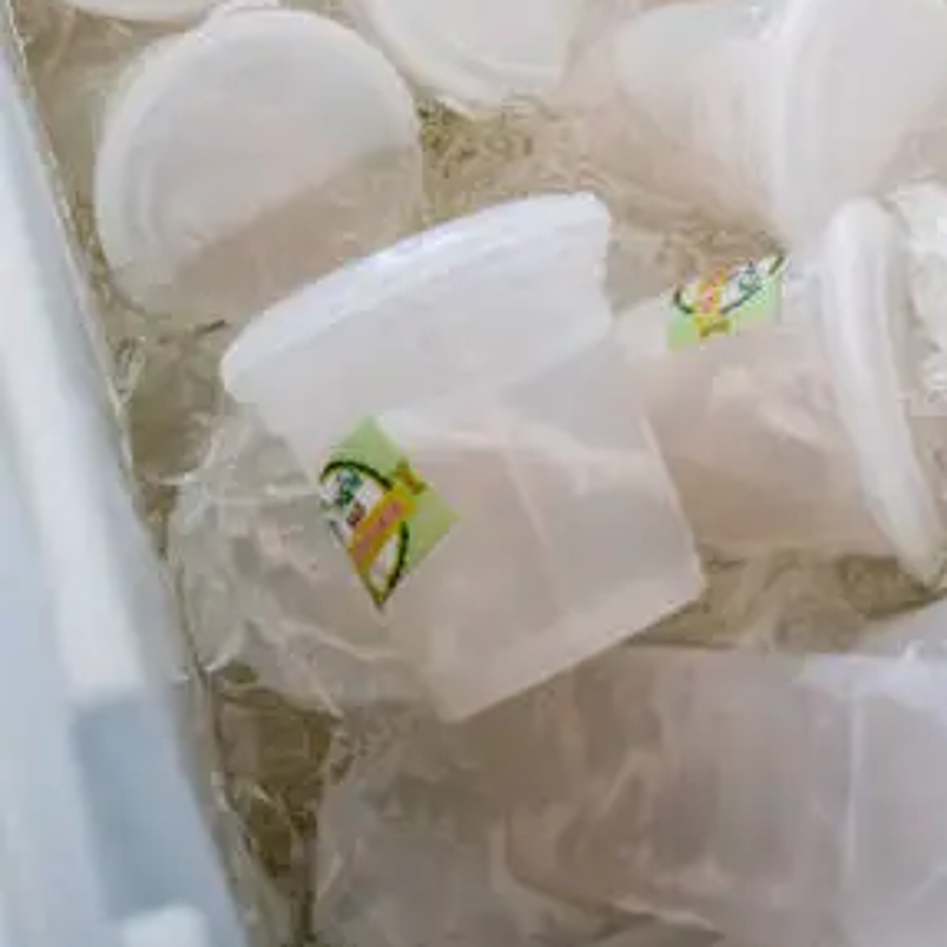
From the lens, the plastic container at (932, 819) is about 0.750 metres away.
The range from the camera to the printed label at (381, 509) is 0.775 metres.
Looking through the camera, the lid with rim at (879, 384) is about 0.788 metres away.
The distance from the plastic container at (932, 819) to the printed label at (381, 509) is 0.146 metres.
